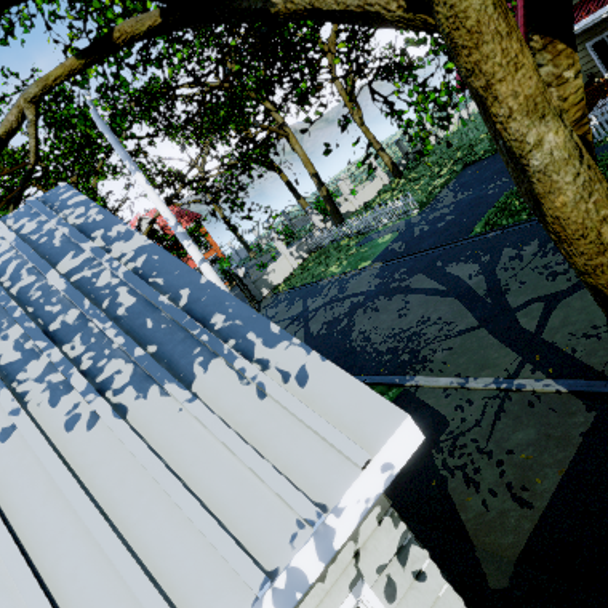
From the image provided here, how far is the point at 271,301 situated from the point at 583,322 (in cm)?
1946

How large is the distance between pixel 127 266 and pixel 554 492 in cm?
588

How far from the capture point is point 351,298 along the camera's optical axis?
19542 millimetres

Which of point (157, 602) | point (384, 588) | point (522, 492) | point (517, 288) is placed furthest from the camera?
point (517, 288)

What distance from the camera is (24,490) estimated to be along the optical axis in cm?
343

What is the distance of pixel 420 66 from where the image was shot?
9906 mm

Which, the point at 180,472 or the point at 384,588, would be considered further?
the point at 384,588

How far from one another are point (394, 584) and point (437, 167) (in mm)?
28826

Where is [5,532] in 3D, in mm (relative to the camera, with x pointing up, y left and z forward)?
(-1428, 1898, 3209)

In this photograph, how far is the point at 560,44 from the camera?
4023mm

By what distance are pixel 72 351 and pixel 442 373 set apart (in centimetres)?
854

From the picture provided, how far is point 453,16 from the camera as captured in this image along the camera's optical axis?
12.0 feet

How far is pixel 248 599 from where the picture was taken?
9.82 ft

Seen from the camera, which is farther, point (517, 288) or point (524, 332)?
point (517, 288)

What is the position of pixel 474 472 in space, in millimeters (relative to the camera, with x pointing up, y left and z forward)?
(-2396, -2419, 8082)

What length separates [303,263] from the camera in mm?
30982

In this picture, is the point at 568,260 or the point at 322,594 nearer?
the point at 322,594

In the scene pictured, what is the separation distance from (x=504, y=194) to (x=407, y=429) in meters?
16.9

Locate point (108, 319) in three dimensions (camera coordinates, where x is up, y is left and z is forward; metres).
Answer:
(-0.12, 1.72, 4.32)

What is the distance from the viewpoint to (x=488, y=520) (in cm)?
718

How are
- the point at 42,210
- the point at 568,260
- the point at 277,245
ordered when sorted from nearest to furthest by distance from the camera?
the point at 568,260 → the point at 42,210 → the point at 277,245

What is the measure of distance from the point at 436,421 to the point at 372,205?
24106mm

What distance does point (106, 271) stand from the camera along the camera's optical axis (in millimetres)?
4796
